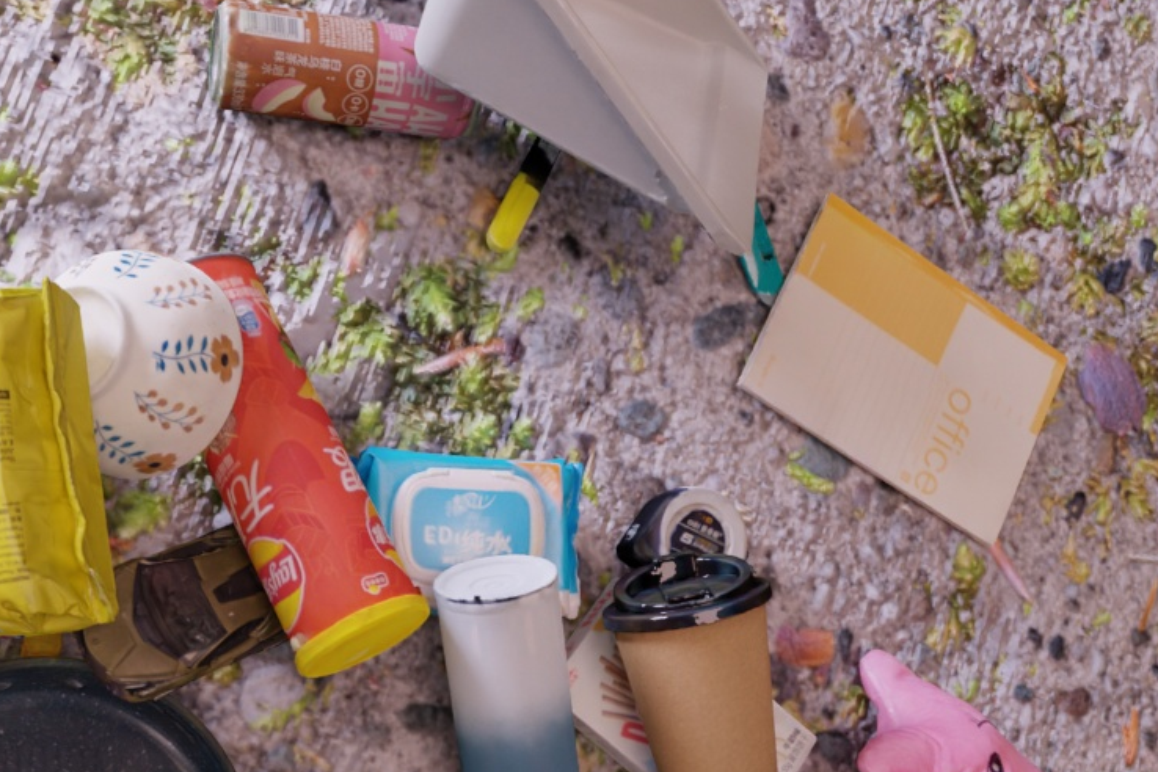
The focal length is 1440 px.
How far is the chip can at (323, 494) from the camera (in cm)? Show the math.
Opposite edges: (191, 261), (387, 650)
Actual size parallel to the image plane: about 22.2 cm
Size in the image = sqrt((387 - 191)^2 + (650 - 261)^2) = 436 px
Depth = focal length * actual size / size in the image = 1440 * 22.2 / 436 = 73.3 cm
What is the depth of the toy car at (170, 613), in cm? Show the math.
Opposite edges: (85, 657), (258, 577)
Actual size parallel to the image plane: about 9.6 cm
Size in the image = sqrt((258 - 85)^2 + (657 - 577)^2) = 191 px
Depth = focal length * actual size / size in the image = 1440 * 9.6 / 191 = 72.4 cm
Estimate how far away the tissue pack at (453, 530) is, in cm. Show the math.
Opposite edges: (355, 466), (581, 483)
Actual size parallel to the image plane: about 12.5 cm
Size in the image = sqrt((581 - 355)^2 + (483 - 466)^2) = 227 px
Depth = focal length * actual size / size in the image = 1440 * 12.5 / 227 = 79.3 cm
